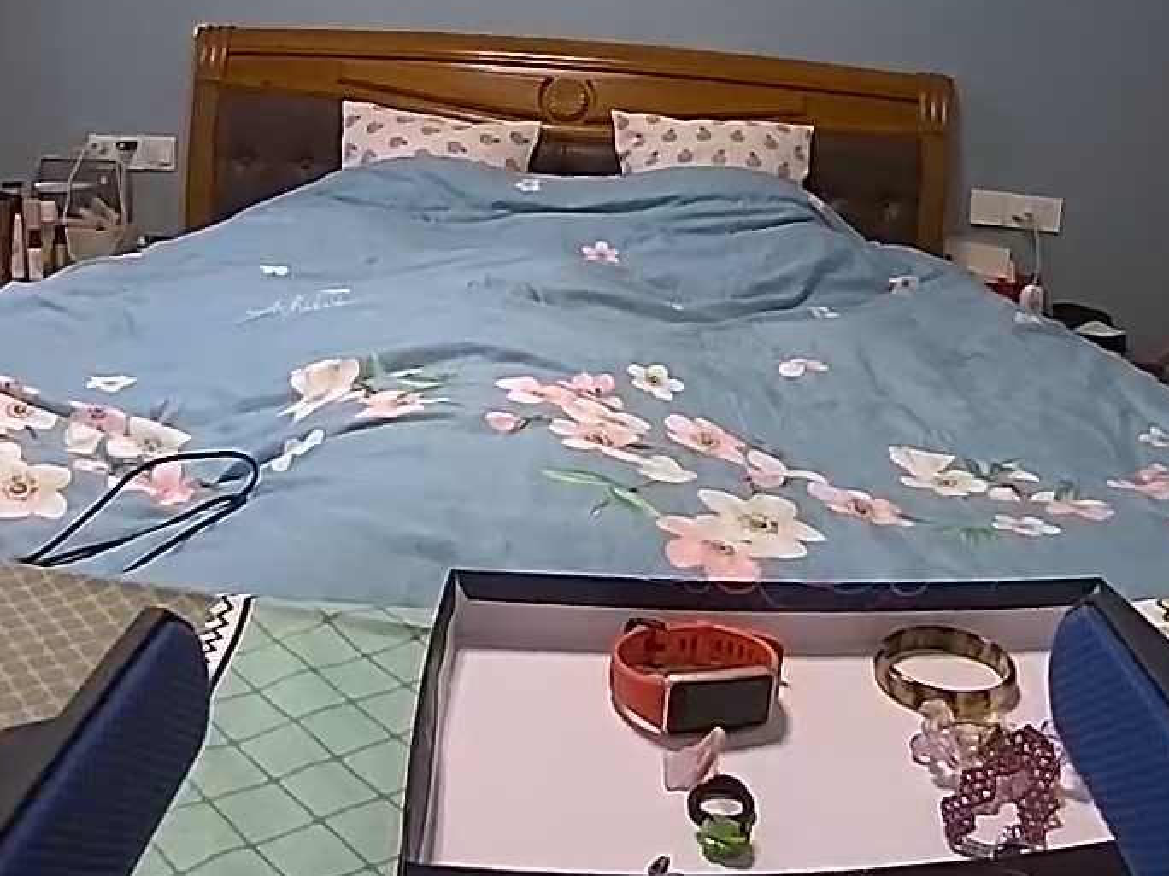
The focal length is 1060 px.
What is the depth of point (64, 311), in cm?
120.1
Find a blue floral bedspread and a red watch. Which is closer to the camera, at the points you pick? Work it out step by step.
Blue floral bedspread: pixel (515, 381), depth: about 94.9 cm
Red watch: pixel (658, 682), depth: about 36.4 cm
Compare the depths: 36.4 < 94.9
Answer: red watch
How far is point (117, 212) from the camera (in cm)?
245.3
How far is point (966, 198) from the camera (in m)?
2.549
